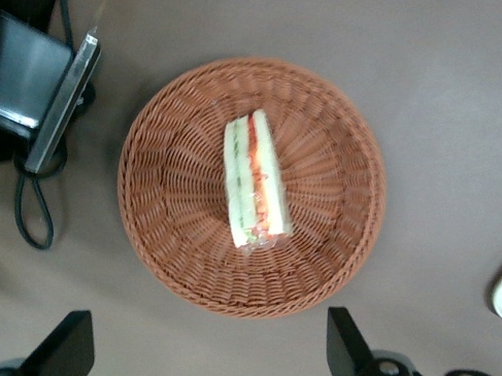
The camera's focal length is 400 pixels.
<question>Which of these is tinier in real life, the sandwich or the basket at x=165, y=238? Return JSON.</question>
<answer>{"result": "sandwich"}</answer>
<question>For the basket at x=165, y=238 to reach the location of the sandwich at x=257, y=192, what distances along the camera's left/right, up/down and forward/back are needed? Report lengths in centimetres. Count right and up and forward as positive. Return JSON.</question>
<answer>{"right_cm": 11.4, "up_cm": 5.9, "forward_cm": -10.2}</answer>
